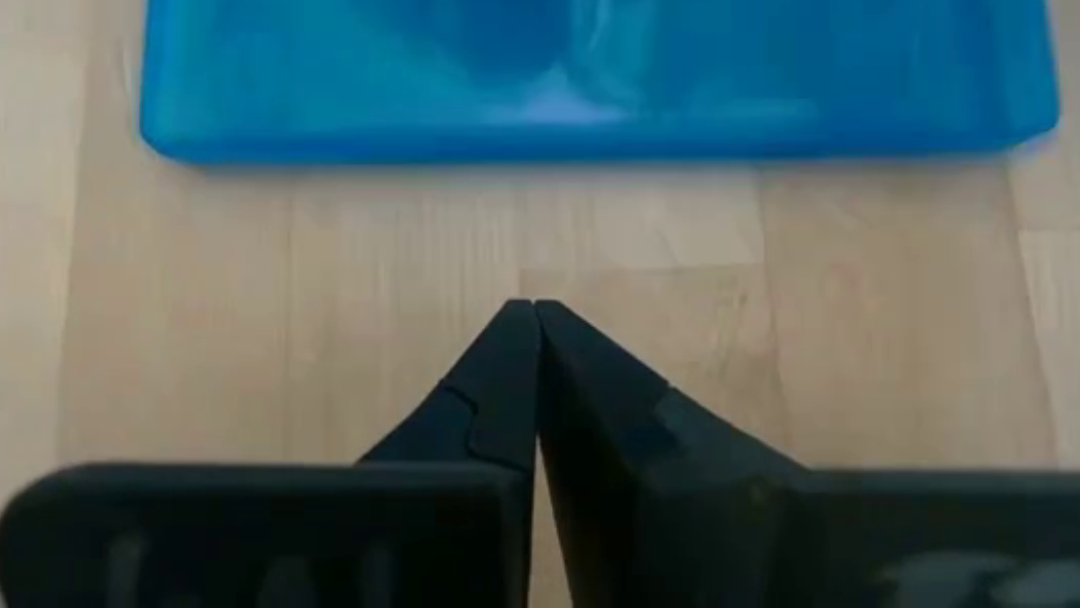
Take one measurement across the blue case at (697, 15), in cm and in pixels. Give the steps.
Actual span ≈ 18.4 cm
Edges: (148, 15), (1044, 15)
Span in the image = 1044 - 148 = 896 px
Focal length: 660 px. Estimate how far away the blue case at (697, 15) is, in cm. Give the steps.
Distance = focal length × actual span / span in the image = 660 × 18.4 / 896 = 13.6 cm
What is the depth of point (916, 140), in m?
0.128
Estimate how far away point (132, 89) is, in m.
0.145
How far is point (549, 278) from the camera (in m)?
0.133
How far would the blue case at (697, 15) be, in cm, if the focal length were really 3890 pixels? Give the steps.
Distance = focal length × actual span / span in the image = 3890 × 18.4 / 896 = 79.9 cm
